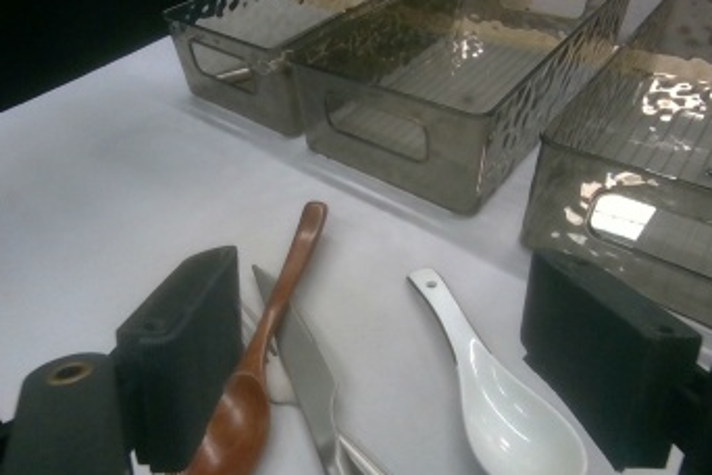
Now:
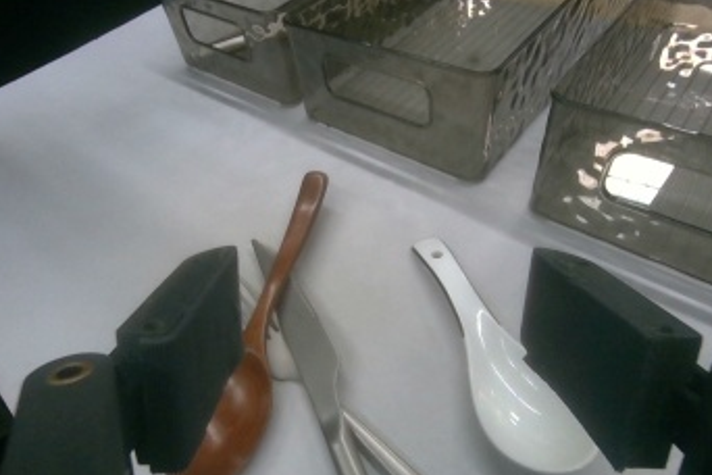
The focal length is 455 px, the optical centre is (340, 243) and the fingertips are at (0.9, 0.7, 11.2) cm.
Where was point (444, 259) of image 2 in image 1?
[438, 289]
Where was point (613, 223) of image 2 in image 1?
[598, 259]
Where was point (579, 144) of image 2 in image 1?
[567, 184]
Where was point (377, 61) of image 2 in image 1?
[377, 99]
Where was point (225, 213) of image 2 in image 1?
[226, 239]
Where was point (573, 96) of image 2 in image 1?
[561, 139]
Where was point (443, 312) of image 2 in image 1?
[437, 341]
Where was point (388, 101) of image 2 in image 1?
[385, 136]
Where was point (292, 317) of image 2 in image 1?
[290, 342]
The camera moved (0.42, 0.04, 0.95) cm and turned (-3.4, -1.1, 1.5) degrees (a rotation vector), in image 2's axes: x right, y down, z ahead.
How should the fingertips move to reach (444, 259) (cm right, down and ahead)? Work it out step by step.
In image 1: (438, 289)
Lens distortion: small
Corrected for the turn = (438, 289) rotated by (3.4, 1.1, -1.5) degrees = (448, 259)
Disparity in x = 448 - 444 = 4 px, too small to triangulate
Depth ≈ 23.8 cm
Right of the camera = (x - centre x) · depth / focal length = (444 - 340) · 23.8 / 455 = 5.4 cm
Down from the camera = (y - centre y) · depth / focal length = (259 - 243) · 23.8 / 455 = 0.8 cm
From the fingertips = (right, down, depth) - fingertips = (5.4, 0.8, 23.8) - (0.9, 0.7, 11.2) = (4.5, 0.1, 12.6) cm
Between the fingers? no
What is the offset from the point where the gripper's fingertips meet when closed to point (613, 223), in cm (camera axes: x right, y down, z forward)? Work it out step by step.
In image 1: (598, 259)
Lens distortion: small
Corrected for the turn = (598, 259) rotated by (3.4, 1.1, -1.5) degrees = (610, 225)
Disparity in x = 610 - 613 = -3 px, too small to triangulate
Depth ≈ 23.0 cm
Right of the camera = (x - centre x) · depth / focal length = (613 - 340) · 23.0 / 455 = 13.8 cm
Down from the camera = (y - centre y) · depth / focal length = (223 - 243) · 23.0 / 455 = -1.0 cm
From the fingertips = (right, down, depth) - fingertips = (13.8, -1.0, 23.0) - (0.9, 0.7, 11.2) = (12.9, -1.7, 11.8) cm
Between the fingers? no
